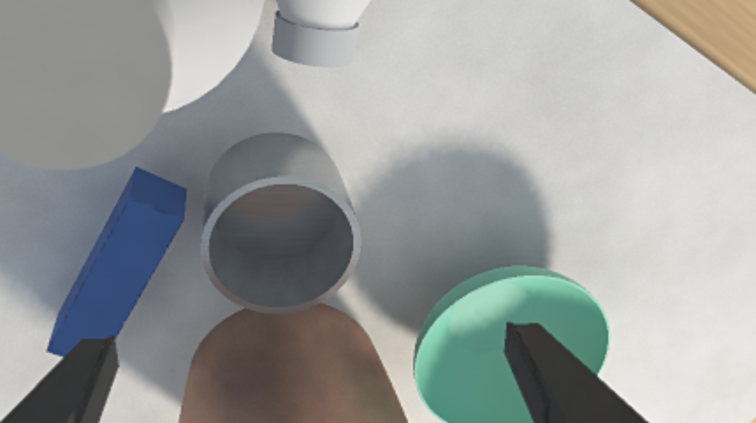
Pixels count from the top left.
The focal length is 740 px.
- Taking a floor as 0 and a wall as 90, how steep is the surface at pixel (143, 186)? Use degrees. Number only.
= 90
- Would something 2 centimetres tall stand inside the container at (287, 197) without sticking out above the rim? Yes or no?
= yes
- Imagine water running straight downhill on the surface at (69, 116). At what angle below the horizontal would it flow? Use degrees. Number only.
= 0
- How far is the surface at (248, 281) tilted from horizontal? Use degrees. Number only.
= 90
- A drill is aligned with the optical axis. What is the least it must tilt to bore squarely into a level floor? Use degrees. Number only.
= 31
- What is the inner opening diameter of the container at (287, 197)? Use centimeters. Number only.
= 6
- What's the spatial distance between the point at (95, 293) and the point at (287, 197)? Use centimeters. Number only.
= 9
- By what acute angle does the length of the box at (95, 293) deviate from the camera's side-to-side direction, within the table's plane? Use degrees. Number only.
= 57
